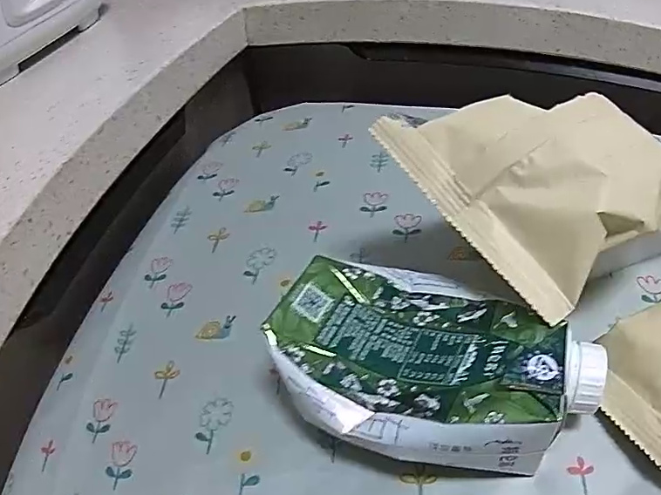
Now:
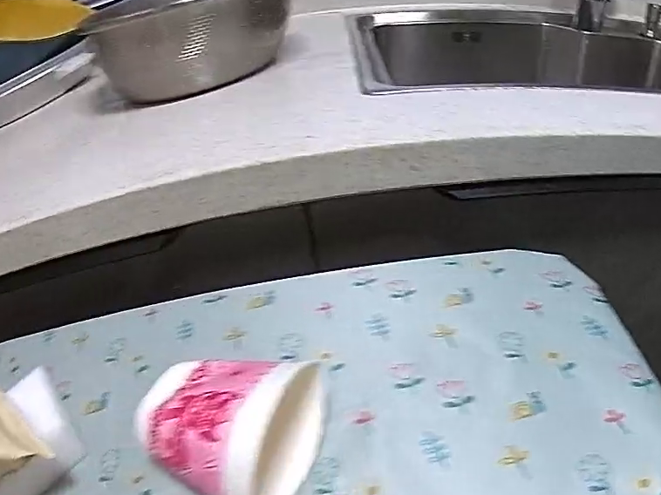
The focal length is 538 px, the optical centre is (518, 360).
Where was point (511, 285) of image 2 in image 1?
out of view
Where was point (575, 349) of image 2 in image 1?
out of view
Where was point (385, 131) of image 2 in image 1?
out of view
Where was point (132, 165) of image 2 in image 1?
out of view
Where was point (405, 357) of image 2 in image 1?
out of view
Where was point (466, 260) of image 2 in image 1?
out of view
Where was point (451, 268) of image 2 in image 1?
out of view
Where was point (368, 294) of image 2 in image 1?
out of view
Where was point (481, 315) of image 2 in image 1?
out of view
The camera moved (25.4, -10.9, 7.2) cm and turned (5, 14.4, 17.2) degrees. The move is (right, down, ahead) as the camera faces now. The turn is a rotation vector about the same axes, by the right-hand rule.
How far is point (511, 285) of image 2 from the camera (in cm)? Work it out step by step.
Same point in image 1: out of view, so can't triangulate
Estimated depth: about 36.7 cm
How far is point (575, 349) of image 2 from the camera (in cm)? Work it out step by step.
Same point in image 1: out of view, so can't triangulate
Estimated depth: about 33.1 cm
